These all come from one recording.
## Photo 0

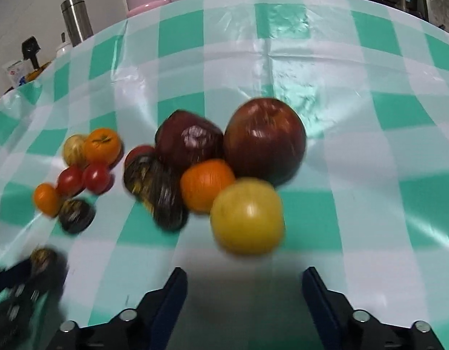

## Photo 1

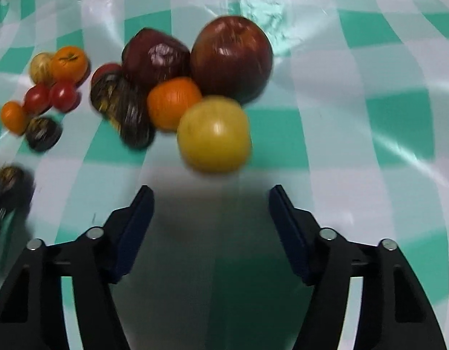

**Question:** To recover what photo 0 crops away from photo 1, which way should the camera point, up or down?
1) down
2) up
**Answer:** 1) down

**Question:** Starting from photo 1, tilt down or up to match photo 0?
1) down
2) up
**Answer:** 2) up

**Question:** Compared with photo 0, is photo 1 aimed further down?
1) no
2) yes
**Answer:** 2) yes

